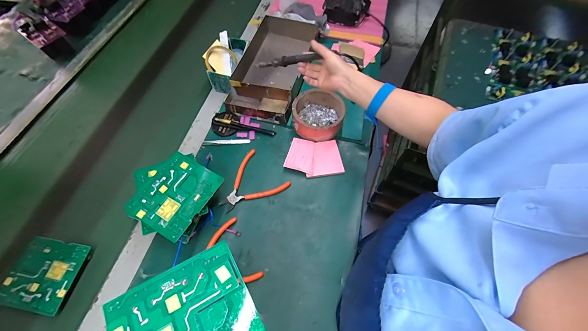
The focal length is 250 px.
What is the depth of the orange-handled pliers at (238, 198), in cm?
54.5
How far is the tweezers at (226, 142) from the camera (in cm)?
60.3
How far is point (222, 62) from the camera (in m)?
0.633
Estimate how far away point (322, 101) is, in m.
0.581
